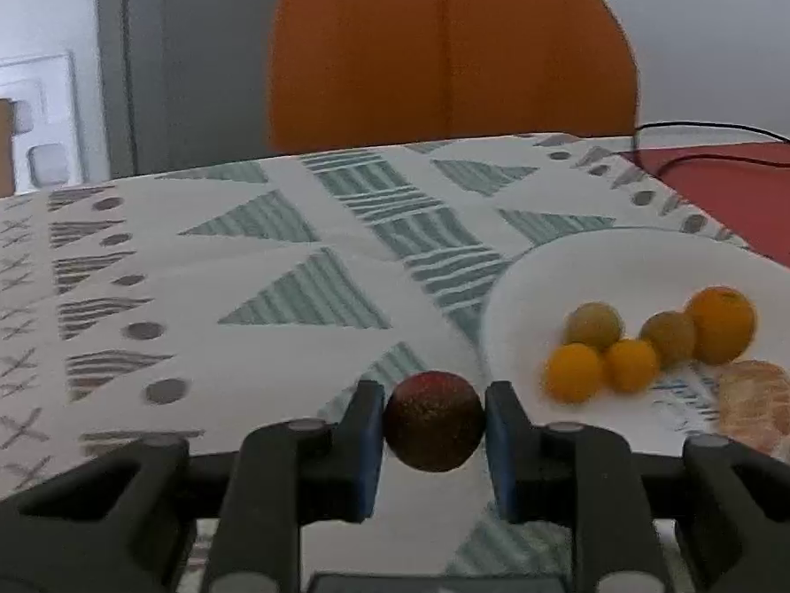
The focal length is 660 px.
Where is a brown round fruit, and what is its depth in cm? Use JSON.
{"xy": [432, 410], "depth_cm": 13.2}
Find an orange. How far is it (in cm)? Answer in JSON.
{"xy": [722, 315], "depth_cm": 28.8}
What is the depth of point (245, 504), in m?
0.076
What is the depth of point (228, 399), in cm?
25.1
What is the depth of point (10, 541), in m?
0.059
